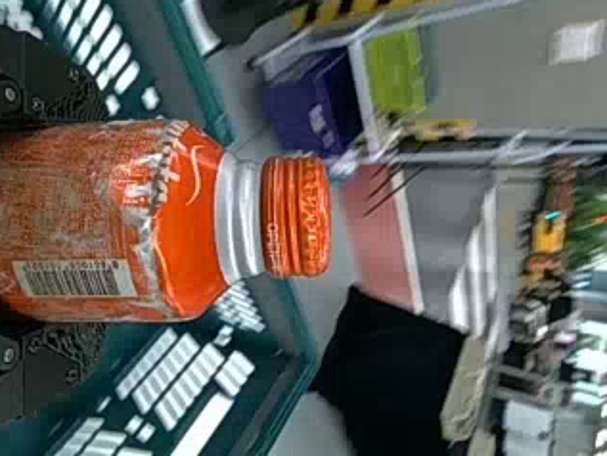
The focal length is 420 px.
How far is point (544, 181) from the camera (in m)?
5.762
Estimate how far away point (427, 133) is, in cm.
199.6
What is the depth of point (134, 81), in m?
0.311
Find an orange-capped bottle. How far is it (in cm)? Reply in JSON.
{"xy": [90, 221], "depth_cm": 11.7}
